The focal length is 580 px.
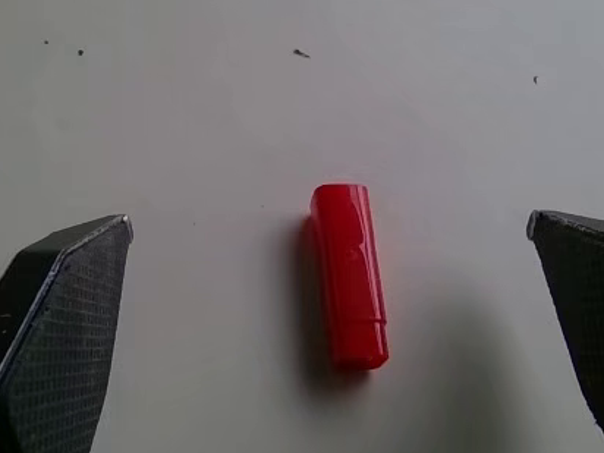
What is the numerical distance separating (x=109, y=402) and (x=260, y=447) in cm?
2.6

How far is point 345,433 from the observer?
0.099 metres

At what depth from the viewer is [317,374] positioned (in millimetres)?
104

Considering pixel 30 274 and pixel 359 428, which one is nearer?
pixel 30 274

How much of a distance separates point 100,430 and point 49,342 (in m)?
0.035

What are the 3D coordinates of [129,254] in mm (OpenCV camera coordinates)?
(-34, 5, 111)

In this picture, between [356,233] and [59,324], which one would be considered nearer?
[59,324]

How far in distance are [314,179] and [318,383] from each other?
0.147 ft

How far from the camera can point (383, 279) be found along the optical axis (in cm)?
11.6

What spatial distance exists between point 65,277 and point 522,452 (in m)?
0.078

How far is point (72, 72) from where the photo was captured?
13.5 cm

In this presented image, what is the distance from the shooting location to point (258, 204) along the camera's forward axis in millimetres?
122

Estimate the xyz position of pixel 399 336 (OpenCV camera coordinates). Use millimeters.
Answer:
(18, 20, 110)

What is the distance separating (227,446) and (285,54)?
0.317 ft

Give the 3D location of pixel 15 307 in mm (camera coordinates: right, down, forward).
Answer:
(-32, 9, 62)

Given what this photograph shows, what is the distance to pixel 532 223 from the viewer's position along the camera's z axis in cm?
10.4

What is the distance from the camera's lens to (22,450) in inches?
2.31

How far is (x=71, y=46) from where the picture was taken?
0.460 ft

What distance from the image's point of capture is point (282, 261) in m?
0.115

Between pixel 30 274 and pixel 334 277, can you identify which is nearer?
pixel 30 274

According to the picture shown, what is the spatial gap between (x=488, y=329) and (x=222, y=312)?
0.049 meters
